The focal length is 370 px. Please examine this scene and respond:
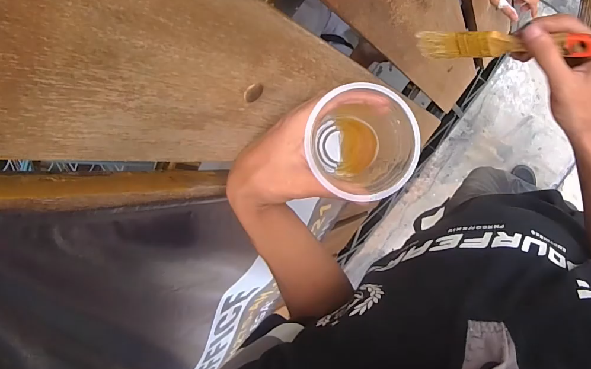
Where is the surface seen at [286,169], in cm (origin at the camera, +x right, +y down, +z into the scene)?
(-0.7, -1.2, 29.9)

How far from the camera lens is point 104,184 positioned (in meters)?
0.25

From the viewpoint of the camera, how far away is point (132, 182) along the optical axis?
0.27m

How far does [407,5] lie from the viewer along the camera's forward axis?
35.6cm

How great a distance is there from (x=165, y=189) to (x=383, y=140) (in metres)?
0.20

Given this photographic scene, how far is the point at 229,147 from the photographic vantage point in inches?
12.65

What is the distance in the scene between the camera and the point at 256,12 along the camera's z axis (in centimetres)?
22.4

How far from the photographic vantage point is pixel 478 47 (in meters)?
0.27

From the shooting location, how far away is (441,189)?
133.1 cm

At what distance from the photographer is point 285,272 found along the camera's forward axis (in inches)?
14.73

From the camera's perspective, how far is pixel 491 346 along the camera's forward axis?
0.568 ft

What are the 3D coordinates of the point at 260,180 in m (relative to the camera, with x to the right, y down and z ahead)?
(-0.030, -0.003, 0.306)

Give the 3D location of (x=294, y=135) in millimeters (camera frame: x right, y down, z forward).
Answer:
(-1, -40, 300)
